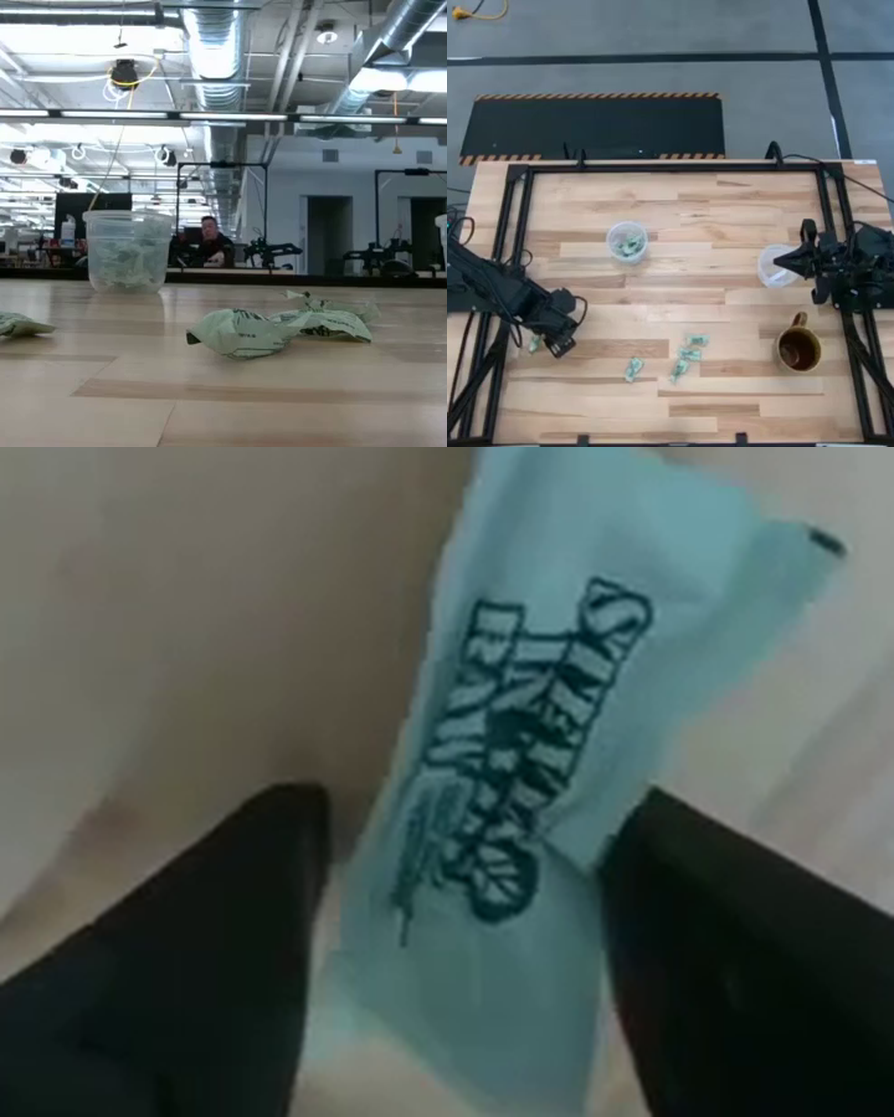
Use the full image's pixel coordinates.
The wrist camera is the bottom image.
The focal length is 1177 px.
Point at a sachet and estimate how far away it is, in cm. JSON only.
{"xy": [447, 1017], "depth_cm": 9.7}
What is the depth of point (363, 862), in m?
0.095
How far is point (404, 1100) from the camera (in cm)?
11.3
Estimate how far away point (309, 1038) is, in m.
0.106
